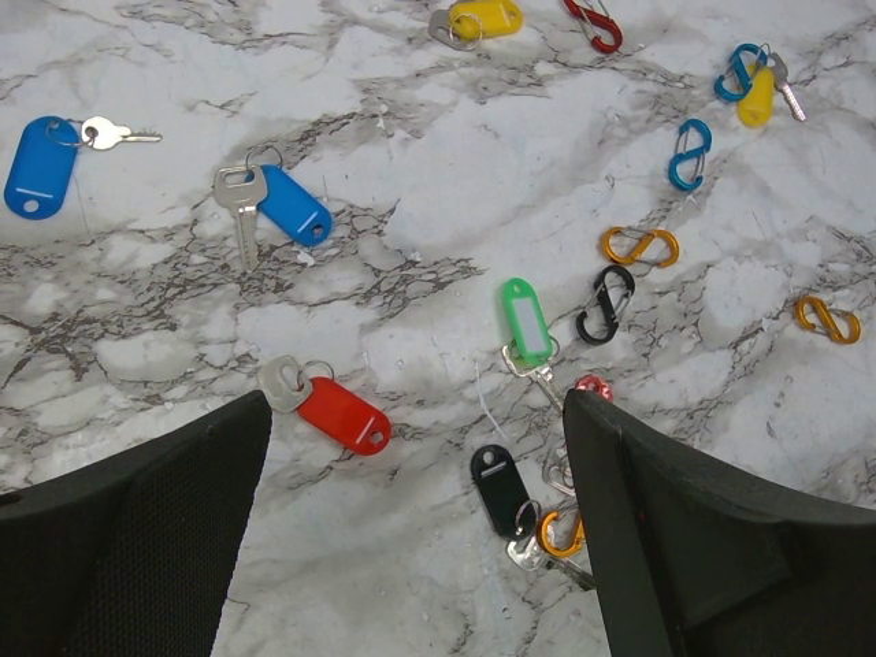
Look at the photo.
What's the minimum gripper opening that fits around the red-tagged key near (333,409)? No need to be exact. ~0.02 m
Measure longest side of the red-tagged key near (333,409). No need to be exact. ~0.04 m
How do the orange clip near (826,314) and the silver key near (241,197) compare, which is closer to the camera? the silver key
